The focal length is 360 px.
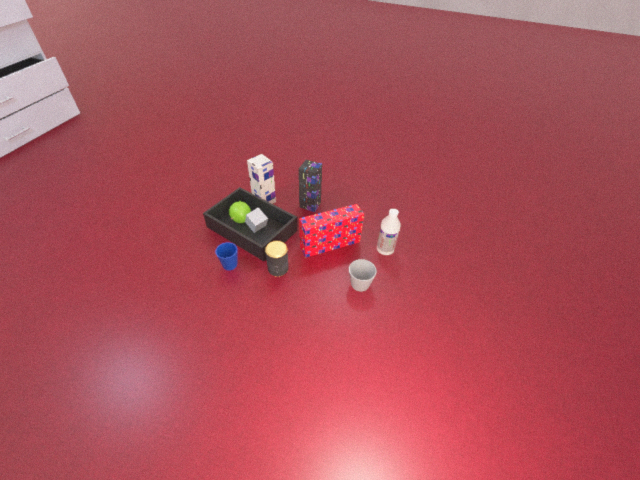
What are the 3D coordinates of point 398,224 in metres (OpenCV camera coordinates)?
(0.274, -0.054, 1.265)

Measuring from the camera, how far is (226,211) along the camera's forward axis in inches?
58.13

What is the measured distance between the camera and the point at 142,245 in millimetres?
1358

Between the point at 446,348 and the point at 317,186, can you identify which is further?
the point at 317,186

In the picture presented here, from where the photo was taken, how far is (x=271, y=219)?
1469 millimetres

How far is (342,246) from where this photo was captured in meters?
1.375

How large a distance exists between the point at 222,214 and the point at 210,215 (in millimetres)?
95

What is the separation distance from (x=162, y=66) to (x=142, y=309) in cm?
201.6

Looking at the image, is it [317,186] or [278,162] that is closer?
[317,186]

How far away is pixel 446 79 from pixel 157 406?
8.241ft

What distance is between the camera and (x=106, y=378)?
1013mm

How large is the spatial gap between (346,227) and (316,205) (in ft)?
0.808

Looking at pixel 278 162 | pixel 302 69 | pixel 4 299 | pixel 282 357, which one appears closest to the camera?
pixel 282 357

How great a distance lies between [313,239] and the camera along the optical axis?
50.50 inches

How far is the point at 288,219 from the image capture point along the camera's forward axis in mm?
1407

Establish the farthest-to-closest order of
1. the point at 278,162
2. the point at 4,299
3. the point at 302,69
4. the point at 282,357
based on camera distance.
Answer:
the point at 302,69, the point at 278,162, the point at 4,299, the point at 282,357

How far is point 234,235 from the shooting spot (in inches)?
52.46

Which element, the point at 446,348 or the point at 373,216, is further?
the point at 373,216

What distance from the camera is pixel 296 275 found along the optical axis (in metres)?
1.279

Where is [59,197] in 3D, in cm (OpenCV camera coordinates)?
(-110.4, -18.0, 153.4)

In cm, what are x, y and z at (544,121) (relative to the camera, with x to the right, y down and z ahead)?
(130.0, -68.6, 209.6)

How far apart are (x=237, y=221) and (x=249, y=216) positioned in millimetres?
76

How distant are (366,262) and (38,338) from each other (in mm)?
1041
